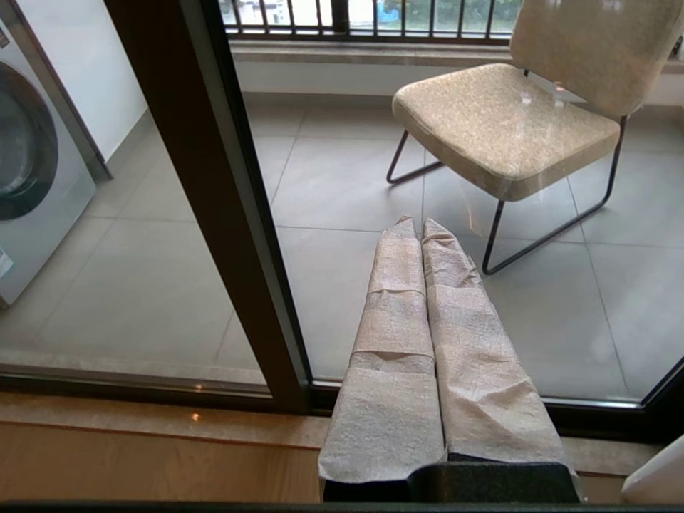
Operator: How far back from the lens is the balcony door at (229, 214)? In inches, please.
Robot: Looks like 28.6 in.
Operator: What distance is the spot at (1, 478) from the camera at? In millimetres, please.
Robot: Depth: 1230 mm.
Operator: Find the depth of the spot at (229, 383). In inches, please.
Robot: I'd say 49.8 in.
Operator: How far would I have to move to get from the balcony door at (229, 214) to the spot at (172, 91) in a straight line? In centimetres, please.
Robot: Best guess: 20.3 cm.
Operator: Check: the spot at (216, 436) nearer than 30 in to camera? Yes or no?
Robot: No.
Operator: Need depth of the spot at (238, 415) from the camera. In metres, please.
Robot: 1.289 m.
